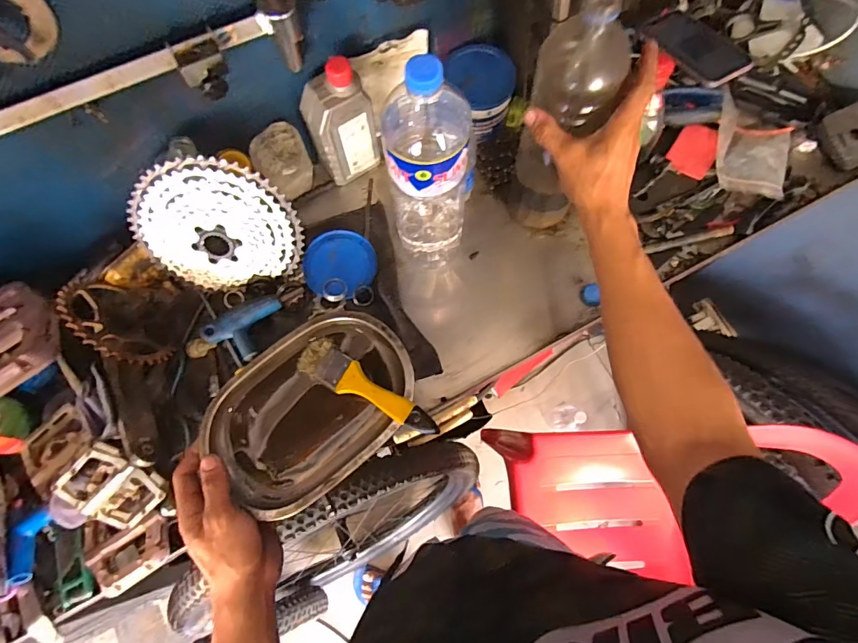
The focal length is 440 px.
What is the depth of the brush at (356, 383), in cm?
43.6
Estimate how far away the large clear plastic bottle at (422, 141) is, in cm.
50.6
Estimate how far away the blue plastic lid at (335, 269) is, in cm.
63.4
